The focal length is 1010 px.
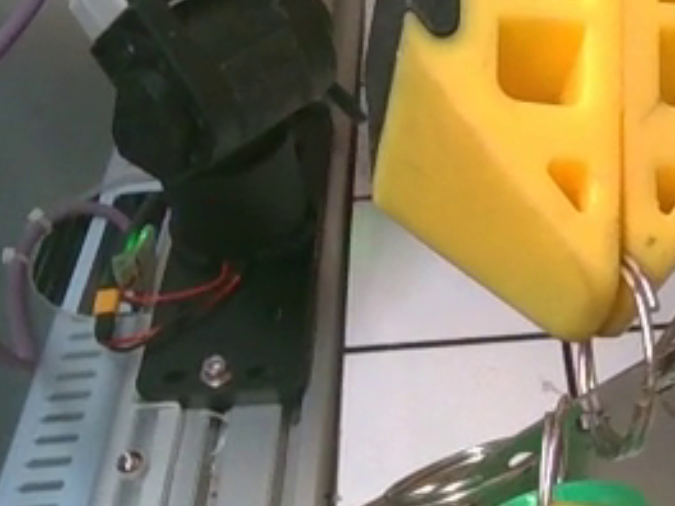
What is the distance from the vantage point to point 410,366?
44.3 centimetres

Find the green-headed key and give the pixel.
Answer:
(599, 494)

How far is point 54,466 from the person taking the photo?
438 millimetres

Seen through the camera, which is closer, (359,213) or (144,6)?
(144,6)

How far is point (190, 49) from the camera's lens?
0.391 m

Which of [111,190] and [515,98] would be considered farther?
[111,190]

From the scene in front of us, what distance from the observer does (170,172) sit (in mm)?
429

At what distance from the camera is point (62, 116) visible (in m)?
0.610

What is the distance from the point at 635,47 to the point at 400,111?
2.8 centimetres

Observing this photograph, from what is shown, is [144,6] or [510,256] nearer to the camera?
[510,256]

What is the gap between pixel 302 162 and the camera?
51.4 cm

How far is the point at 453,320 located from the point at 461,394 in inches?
1.64

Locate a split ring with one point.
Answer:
[550,461]

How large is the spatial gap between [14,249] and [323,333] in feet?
0.524

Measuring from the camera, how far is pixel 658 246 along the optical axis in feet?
0.359

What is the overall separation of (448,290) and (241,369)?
0.327ft

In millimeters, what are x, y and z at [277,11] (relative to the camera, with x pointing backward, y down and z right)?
(-406, -96, -23)

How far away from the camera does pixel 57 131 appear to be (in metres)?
0.600

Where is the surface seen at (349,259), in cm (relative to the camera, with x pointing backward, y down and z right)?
(-49.8, 0.3, 0.7)
